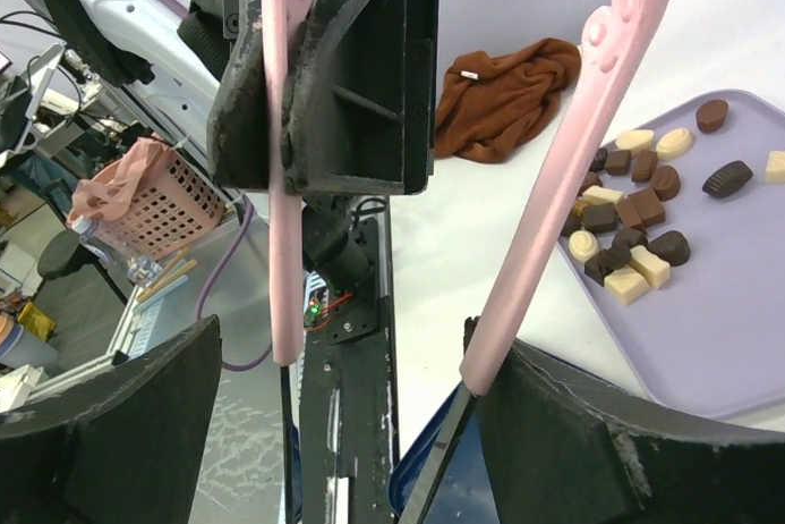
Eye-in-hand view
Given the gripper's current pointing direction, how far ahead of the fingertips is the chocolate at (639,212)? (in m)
That'd be 0.242 meters.
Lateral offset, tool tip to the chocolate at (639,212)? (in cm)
Roughly 27.1 centimeters right for the chocolate at (639,212).
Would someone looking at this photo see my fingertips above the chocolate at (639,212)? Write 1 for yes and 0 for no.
0.
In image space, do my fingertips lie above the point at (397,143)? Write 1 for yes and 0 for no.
0.
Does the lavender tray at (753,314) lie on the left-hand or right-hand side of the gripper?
I'm going with right.
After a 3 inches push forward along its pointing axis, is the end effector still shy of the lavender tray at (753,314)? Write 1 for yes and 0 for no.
1
